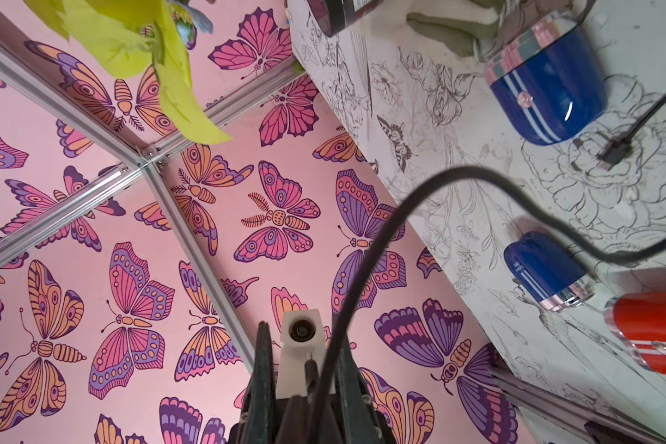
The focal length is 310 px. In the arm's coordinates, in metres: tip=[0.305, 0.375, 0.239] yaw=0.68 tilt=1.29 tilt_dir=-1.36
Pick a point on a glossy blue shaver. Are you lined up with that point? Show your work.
Glossy blue shaver: at (553, 94)
Spot straight below the gripper: right of the image
Offset right in the image ≈ -0.037 m
Offset up in the image ≈ -0.082 m
Image right, in the arm's axes = (cos(yaw), sin(yaw)) = (cos(0.68), sin(0.68)) = (0.778, 0.629)
Image up, in the arm's axes = (-sin(yaw), cos(yaw)) = (-0.629, 0.778)
Move = offset right × image right + offset up × image up = -0.037 × (0.778, 0.629) + (-0.082) × (-0.629, 0.778) = (0.023, -0.087) m
Target = tip + move = (0.305, 0.375) + (0.023, -0.087) = (0.328, 0.288) m
Length of the move = √(0.023² + (-0.087)²) = 0.090 m
Lined up (within 0.02 m)? 0.090 ≥ 0.02, so no
